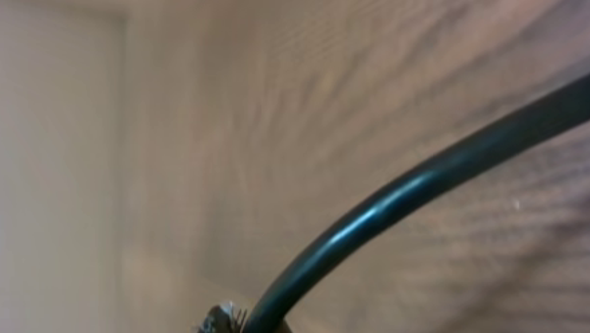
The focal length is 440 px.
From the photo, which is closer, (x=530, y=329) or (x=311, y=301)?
(x=530, y=329)

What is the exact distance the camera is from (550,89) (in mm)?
121

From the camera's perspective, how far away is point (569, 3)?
0.118 meters

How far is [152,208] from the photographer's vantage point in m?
0.503

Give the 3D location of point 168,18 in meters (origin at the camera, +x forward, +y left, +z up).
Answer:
(0.475, 0.142, 0.165)

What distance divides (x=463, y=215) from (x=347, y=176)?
0.194 feet

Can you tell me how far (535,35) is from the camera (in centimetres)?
12.5

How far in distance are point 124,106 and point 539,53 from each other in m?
0.679

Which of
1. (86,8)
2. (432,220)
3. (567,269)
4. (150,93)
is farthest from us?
(86,8)

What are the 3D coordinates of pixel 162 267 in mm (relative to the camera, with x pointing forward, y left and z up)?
(450, 141, -107)

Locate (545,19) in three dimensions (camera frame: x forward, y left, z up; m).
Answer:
(0.123, -0.067, 0.039)

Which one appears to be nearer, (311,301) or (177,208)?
(311,301)

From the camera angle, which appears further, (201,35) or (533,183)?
(201,35)

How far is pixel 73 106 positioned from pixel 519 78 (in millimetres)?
709

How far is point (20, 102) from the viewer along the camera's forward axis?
0.648 meters

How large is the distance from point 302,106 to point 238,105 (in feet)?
0.274

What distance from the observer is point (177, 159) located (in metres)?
0.420

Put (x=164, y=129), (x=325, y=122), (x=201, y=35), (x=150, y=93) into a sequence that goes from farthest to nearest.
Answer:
(x=150, y=93), (x=164, y=129), (x=201, y=35), (x=325, y=122)

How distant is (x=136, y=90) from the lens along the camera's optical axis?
624 mm

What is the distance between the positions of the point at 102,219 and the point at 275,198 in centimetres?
55.1

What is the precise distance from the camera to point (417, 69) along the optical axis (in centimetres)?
16.0

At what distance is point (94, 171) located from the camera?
69.7 centimetres
